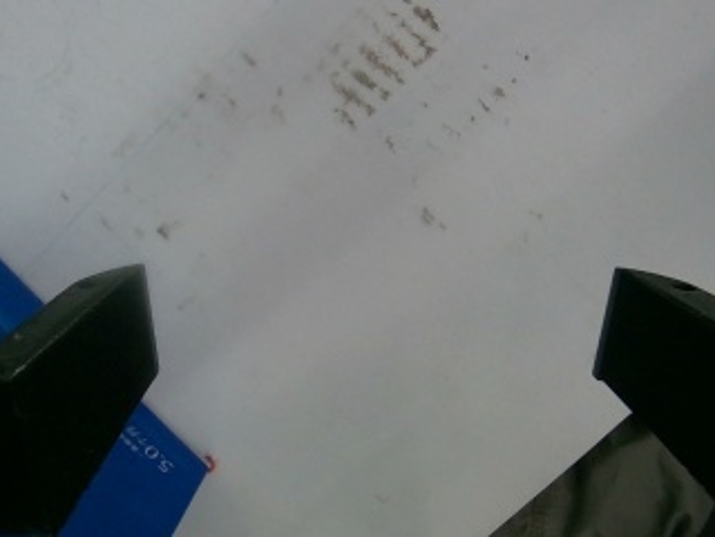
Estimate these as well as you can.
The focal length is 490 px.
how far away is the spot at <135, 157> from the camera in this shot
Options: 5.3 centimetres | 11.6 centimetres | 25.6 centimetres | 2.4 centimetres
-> 25.6 centimetres
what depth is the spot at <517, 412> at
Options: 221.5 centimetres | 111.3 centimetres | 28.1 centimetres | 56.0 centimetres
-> 28.1 centimetres
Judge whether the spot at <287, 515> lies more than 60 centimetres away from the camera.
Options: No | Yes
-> No
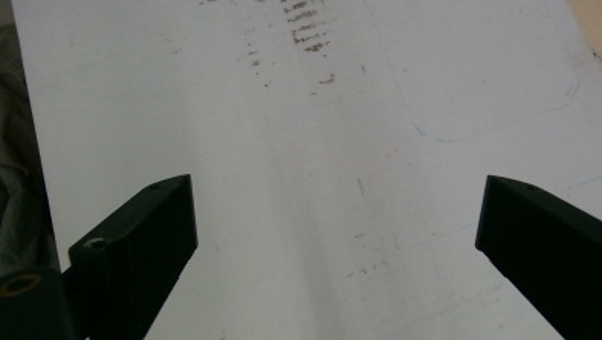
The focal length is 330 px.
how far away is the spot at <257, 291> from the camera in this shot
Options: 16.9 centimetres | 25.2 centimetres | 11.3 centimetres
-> 25.2 centimetres
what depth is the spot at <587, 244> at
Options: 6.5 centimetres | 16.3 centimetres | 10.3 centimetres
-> 6.5 centimetres
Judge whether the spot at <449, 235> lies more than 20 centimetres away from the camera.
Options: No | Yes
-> Yes
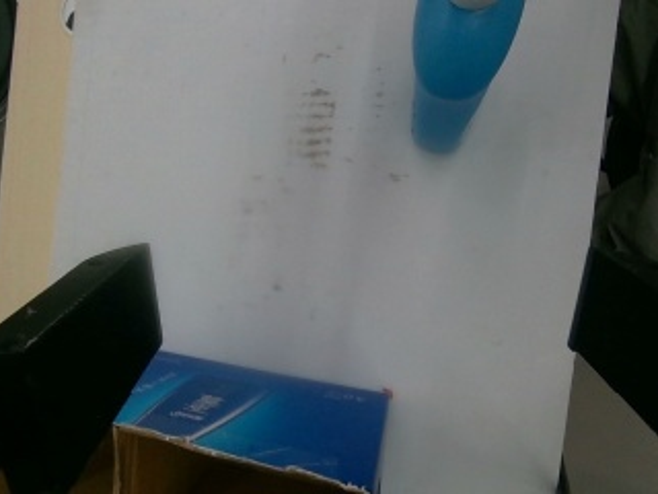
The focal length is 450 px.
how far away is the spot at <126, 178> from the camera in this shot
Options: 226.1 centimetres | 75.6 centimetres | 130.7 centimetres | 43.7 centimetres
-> 43.7 centimetres
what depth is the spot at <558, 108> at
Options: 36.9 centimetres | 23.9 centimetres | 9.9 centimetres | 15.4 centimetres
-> 36.9 centimetres
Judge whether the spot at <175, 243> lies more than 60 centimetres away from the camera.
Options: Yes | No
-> No
